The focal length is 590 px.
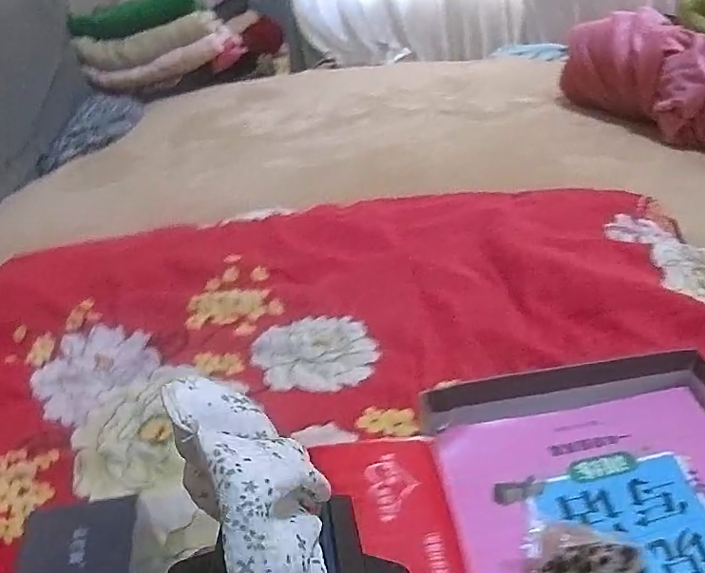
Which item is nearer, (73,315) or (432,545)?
(432,545)

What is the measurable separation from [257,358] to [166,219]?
399 mm

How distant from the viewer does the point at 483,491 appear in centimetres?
34.1

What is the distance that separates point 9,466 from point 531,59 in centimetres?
188.8

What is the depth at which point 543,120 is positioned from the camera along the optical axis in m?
1.085

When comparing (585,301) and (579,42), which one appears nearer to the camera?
(585,301)

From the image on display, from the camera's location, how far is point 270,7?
2.466 m

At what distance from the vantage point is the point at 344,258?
24.52 inches

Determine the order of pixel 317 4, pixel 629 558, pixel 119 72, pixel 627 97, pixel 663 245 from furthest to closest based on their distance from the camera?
pixel 317 4
pixel 119 72
pixel 627 97
pixel 663 245
pixel 629 558

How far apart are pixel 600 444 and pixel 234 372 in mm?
299

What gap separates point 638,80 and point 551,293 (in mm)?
681

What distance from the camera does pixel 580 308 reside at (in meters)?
0.500

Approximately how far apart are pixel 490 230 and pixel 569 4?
8.627 ft

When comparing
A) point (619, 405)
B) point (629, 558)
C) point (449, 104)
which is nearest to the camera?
point (629, 558)

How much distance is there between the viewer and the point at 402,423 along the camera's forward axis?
407 millimetres

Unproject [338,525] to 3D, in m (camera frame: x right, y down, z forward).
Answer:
(-0.002, 0.043, 0.101)

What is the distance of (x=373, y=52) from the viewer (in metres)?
2.558

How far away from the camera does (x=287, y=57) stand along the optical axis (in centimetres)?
246.9

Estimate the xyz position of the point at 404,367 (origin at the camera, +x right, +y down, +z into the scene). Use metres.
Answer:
(0.042, 0.064, 0.466)

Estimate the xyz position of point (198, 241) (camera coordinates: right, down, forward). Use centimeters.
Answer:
(-18.2, -5.5, 68.1)

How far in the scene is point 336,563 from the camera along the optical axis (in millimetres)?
91

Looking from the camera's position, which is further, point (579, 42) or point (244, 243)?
point (579, 42)

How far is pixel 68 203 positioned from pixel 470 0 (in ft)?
7.618
